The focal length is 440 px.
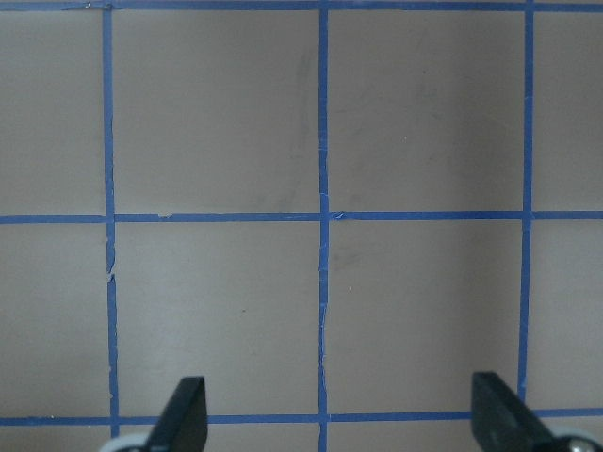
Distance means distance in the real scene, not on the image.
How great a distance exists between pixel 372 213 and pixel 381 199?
0.062ft

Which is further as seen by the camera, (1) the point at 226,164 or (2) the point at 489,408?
(1) the point at 226,164

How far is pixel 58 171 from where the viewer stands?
0.494m

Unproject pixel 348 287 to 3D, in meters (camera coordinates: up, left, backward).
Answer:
(-0.070, -0.053, -0.508)

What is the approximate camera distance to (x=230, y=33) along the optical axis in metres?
0.489

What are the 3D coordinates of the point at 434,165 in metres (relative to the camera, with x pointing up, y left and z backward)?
(0.071, -0.152, -0.503)

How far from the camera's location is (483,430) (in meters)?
0.137

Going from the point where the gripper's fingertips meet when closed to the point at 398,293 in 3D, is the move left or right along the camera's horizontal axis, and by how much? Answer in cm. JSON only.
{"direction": "right", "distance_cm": 9.9}

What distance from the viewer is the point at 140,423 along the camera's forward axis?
1.680ft

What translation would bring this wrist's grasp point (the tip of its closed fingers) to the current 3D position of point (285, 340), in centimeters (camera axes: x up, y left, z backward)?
(-7.4, 3.2, -34.9)

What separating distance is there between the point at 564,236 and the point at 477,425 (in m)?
0.449

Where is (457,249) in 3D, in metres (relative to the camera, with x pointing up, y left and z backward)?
(-0.025, -0.180, -0.508)

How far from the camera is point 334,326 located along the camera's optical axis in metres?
0.510

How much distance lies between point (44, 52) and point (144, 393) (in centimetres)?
40.4

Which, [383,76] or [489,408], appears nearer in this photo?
[489,408]

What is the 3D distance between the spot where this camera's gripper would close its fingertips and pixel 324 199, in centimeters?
35.3

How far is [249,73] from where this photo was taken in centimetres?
49.2

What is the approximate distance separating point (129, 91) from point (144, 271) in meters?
0.204

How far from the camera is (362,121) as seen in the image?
0.498 metres

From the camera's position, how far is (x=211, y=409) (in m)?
0.512

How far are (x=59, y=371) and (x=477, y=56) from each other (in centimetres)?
60.1

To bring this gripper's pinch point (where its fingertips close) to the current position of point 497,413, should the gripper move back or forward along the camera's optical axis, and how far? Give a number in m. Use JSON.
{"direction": "back", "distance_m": 0.034}

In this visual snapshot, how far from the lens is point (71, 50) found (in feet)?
1.596

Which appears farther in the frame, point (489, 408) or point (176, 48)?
point (176, 48)

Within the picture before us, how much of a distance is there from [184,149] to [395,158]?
9.46 inches
